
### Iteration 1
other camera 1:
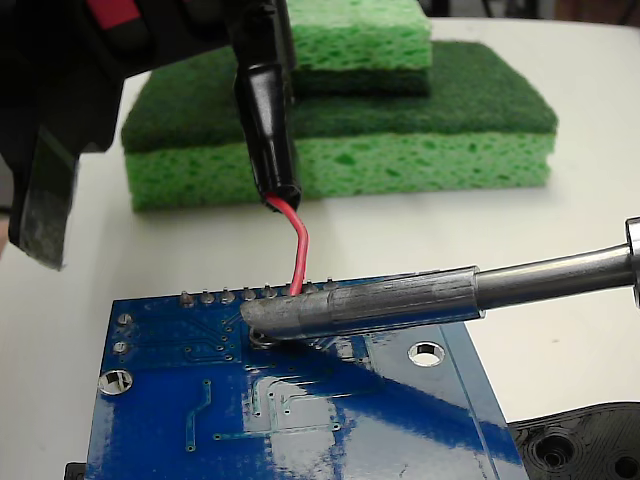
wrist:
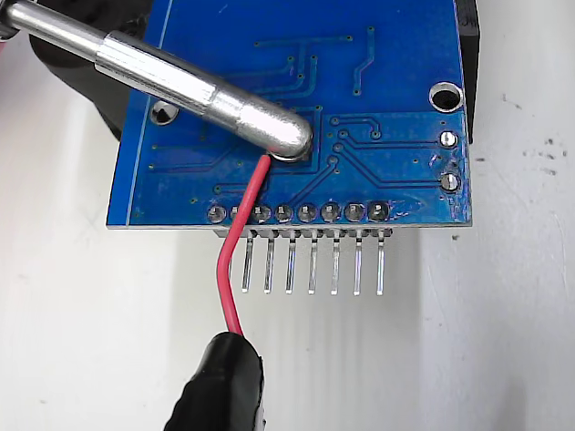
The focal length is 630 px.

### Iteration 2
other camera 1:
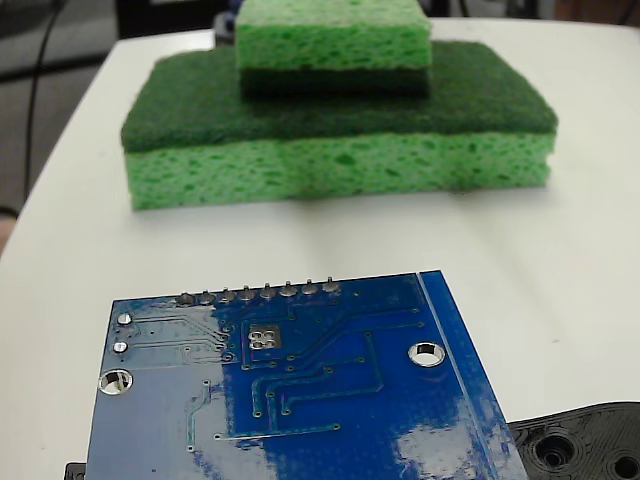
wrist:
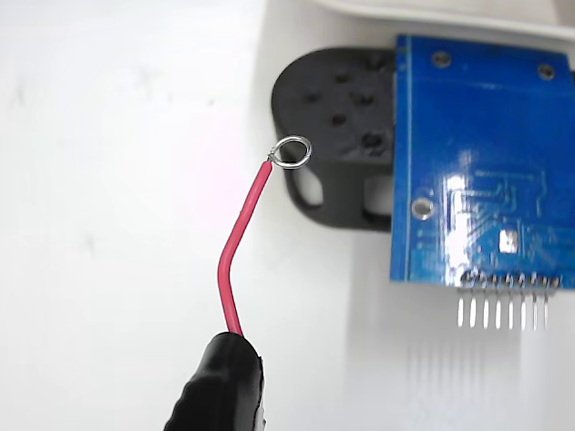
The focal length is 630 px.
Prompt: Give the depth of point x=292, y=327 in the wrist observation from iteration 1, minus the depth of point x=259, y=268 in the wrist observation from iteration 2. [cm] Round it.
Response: -11

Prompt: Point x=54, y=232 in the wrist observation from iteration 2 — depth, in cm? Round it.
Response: 34

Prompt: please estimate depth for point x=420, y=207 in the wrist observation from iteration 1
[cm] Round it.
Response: 14

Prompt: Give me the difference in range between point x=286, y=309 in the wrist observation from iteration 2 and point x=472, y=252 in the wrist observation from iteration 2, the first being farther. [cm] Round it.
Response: 8

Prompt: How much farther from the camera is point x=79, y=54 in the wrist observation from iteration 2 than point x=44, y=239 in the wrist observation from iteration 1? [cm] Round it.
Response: 15

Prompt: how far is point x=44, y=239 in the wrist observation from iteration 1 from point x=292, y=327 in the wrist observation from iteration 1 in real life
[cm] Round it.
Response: 12

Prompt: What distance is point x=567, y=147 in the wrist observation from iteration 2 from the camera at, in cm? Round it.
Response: 25

